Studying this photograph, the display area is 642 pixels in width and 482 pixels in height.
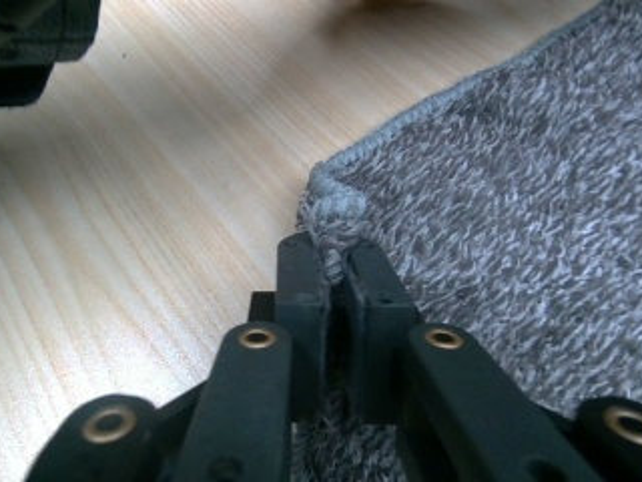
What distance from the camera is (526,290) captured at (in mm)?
100

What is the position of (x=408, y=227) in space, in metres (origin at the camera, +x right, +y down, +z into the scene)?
(0.021, -0.003, 0.108)

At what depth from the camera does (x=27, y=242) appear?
0.115 metres

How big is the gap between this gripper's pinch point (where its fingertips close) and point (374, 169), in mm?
30

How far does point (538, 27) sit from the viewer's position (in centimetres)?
17.3

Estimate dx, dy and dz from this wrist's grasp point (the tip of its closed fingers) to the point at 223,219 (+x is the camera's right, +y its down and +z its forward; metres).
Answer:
(-0.028, -0.012, 0.011)

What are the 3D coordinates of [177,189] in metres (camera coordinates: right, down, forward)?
(-0.043, -0.015, 0.127)

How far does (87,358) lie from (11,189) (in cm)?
5.9

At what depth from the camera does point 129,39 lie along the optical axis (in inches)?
6.08

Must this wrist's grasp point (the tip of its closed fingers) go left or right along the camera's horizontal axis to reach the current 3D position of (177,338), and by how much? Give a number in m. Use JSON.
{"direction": "left", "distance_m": 0.036}

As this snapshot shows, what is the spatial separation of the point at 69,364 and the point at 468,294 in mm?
95

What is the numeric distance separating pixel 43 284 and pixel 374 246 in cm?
8.7

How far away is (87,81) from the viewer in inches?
5.65

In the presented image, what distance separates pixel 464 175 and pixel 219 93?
8.4 cm

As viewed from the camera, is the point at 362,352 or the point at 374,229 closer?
the point at 362,352

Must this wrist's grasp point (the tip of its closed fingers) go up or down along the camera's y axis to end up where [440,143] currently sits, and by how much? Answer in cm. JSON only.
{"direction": "up", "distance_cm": 3.4}

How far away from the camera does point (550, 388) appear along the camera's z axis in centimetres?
9.0

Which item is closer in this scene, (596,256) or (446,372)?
(446,372)

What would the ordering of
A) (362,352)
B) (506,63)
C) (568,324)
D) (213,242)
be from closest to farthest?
(362,352)
(568,324)
(213,242)
(506,63)

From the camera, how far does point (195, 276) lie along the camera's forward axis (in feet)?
0.376

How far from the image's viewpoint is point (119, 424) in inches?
2.13

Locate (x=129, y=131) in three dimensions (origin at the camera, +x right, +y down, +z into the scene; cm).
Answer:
(-6.1, -3.5, 13.5)

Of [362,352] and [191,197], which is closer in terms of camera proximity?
[362,352]

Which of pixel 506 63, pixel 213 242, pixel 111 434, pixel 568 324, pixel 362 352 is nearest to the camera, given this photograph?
pixel 111 434

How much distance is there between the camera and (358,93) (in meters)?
0.150

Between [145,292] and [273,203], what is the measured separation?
43 mm

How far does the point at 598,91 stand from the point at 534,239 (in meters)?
0.075
